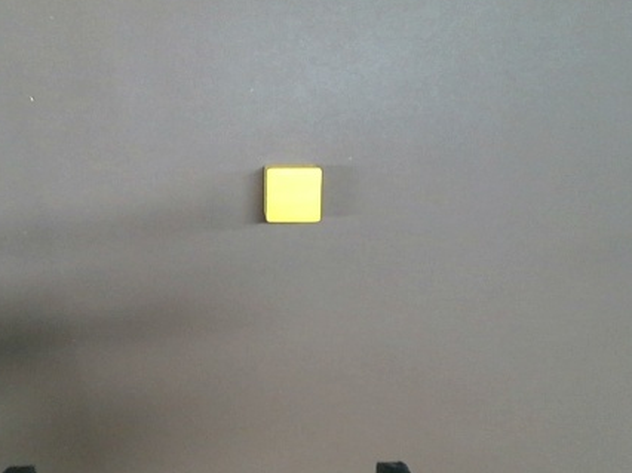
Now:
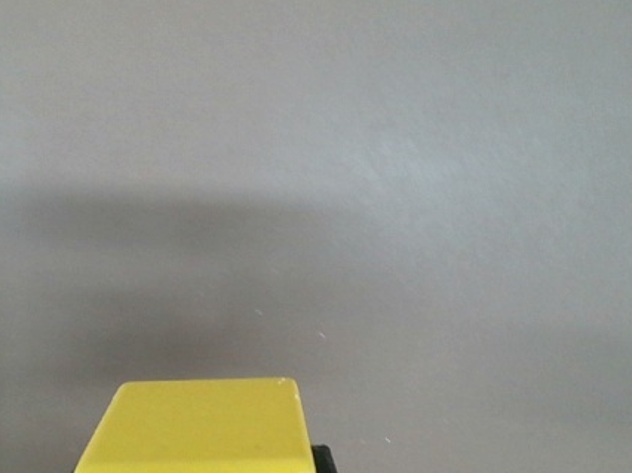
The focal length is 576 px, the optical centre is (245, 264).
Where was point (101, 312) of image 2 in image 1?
[153, 112]
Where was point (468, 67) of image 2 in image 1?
out of view
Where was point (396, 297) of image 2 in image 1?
[343, 59]
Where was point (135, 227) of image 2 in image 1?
[164, 48]
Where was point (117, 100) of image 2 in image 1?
out of view
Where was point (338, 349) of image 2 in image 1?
[313, 102]
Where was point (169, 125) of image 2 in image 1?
out of view
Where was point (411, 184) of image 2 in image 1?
out of view
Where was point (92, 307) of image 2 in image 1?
[146, 110]
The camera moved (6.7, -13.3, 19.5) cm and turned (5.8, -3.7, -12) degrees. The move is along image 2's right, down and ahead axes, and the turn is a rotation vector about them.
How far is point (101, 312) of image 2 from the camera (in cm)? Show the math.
Match in image 1: (153, 112)
Lens distortion: small
Without the rotation = (153, 112) rotated by (-5.8, 3.7, 12) degrees = (219, 162)
Disparity in y = 162 − 312 = -150 px
Pixels from centre = 162 − 264 = -102 px
Depth = (focal length × move down − pixels from centre × move ahead) / disparity = (576 × (-13.3) − (-102) × 19.5) / (-150) = (-7660.8 − (-1989)) / (-150) = -5671.8 / (-150) = 37.8 cm
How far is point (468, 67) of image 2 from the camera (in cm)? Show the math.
Match in image 1: out of view, so can't triangulate
Depth by eye ≈ 33.5 cm
